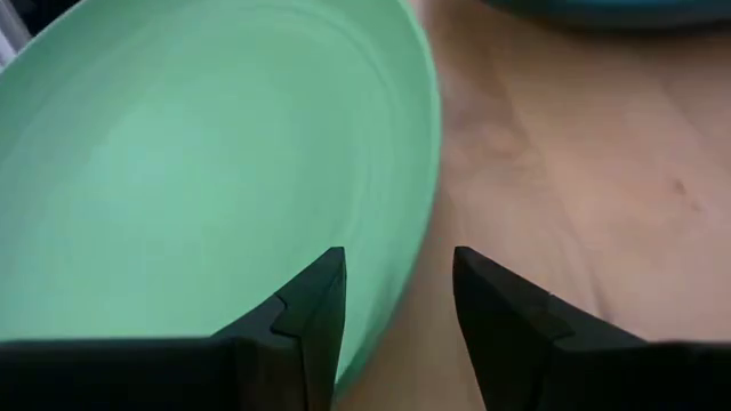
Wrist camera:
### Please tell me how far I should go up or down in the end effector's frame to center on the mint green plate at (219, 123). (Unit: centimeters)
Shift 3.0 centimetres up.

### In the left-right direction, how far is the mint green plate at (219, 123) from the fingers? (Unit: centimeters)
8.2 centimetres to the left, more or less.

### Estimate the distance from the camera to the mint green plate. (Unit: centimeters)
The mint green plate sits about 18.0 centimetres away.

